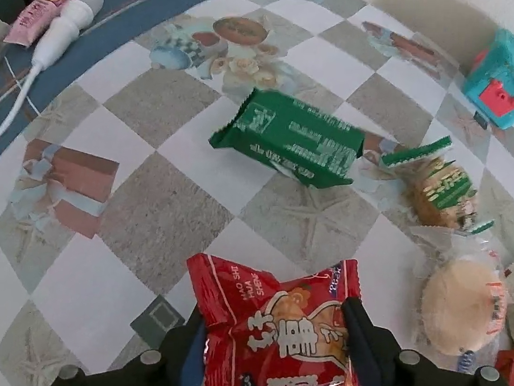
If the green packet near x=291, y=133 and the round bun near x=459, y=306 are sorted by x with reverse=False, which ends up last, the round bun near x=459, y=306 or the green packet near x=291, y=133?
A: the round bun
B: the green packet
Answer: A: the round bun
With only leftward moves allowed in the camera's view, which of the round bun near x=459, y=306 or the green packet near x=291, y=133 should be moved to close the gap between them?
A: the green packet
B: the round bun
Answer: B: the round bun
